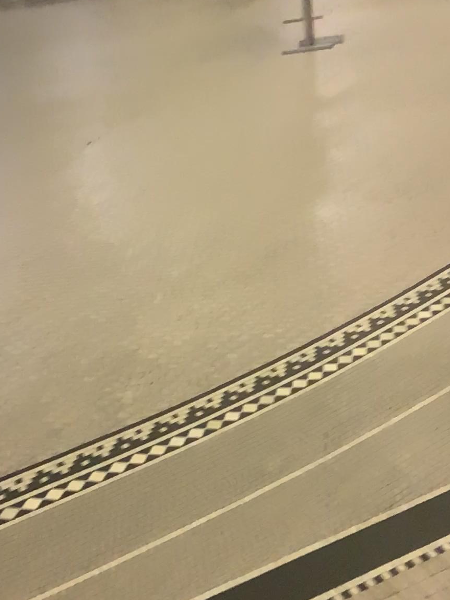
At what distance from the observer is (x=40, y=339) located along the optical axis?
2988 mm

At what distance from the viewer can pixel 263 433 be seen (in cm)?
228

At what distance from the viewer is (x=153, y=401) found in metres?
2.50

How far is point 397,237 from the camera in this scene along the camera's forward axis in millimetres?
3416

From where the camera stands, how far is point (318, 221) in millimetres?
3685

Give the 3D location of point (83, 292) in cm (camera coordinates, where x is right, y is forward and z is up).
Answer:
(-57, 333, 3)

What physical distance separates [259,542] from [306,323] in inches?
42.3

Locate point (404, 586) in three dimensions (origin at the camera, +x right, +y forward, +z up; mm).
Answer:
(376, 1704, -596)

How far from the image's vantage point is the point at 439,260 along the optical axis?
315 centimetres

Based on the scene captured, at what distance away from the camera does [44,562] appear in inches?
75.3

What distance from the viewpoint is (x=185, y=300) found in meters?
3.13

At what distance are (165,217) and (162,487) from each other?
208cm

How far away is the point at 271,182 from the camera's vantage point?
426 centimetres

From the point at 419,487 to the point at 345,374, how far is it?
57 cm

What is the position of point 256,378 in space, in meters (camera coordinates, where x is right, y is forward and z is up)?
(0.09, 2.54, -0.24)
